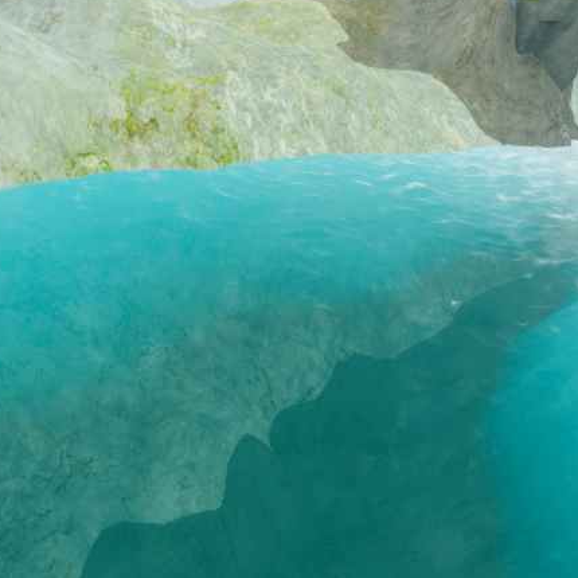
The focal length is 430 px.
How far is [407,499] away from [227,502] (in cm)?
577

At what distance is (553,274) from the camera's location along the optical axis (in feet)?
76.8

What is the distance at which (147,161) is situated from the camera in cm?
1748

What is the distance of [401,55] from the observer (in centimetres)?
3377

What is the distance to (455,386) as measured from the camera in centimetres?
1669

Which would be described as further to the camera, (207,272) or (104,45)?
(104,45)

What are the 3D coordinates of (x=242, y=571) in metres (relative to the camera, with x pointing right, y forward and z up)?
(-1.38, 12.51, -8.46)

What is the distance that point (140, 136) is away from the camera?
58.2 ft

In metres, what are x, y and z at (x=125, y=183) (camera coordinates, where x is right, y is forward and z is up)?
(-6.33, 16.70, 4.06)

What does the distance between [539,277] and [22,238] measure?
2425 centimetres

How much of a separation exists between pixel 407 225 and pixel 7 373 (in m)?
17.5

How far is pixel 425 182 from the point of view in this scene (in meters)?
23.5

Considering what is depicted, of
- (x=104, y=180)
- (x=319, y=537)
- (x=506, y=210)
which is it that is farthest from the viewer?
(x=506, y=210)

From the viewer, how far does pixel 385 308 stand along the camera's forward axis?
19033 mm

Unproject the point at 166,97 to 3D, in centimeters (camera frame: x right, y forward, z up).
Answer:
(-525, 1855, 813)

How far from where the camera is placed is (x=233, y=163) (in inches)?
749

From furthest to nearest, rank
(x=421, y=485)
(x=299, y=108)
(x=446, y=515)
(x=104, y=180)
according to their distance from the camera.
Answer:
(x=299, y=108) → (x=104, y=180) → (x=421, y=485) → (x=446, y=515)

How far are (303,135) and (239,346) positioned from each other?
1146cm

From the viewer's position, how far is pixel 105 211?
51.5 feet

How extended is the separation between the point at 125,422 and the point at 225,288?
6.38m

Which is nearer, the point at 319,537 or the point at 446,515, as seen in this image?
the point at 446,515

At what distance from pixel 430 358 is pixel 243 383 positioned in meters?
8.53

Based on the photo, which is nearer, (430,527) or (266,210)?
(430,527)
